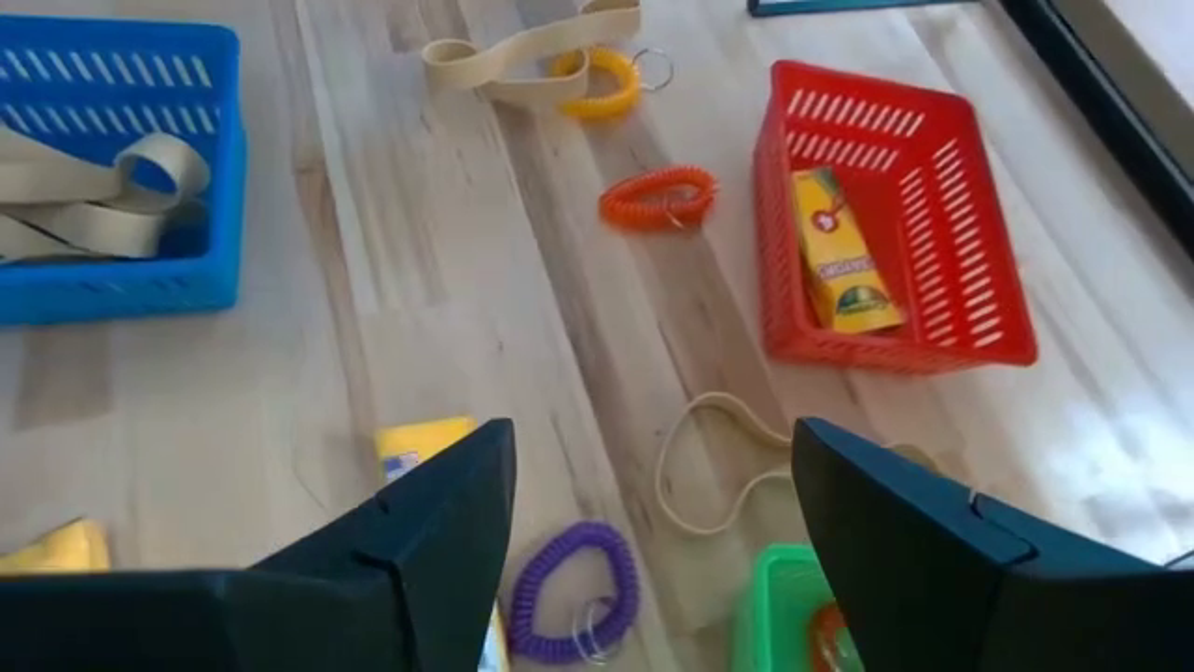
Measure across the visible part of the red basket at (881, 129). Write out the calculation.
Actual span ~ 14.9 cm
Edge pixels: (883, 81), (901, 370)
Span in the image = sqrt((901 - 883)**2 + (370 - 81)**2) = 290 px
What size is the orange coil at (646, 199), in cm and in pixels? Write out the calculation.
Actual span ~ 6.0 cm
Edge pixels: (599, 202), (713, 196)
Span in the image = sqrt((713 - 599)**2 + (202 - 196)**2) = 114 px
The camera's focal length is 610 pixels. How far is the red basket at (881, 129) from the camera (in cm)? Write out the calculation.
Distance = focal length * actual span / span in the image = 610 * 14.9 / 290 = 31.3 cm
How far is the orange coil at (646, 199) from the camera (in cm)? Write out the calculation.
Distance = focal length * actual span / span in the image = 610 * 6.0 / 114 = 32.1 cm
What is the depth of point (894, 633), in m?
0.076
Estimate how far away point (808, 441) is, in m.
0.099
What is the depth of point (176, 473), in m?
0.227
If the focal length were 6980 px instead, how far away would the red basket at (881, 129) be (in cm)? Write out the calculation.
Distance = focal length * actual span / span in the image = 6980 * 14.9 / 290 = 358.6 cm
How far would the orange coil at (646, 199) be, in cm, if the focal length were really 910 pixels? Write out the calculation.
Distance = focal length * actual span / span in the image = 910 * 6.0 / 114 = 47.9 cm
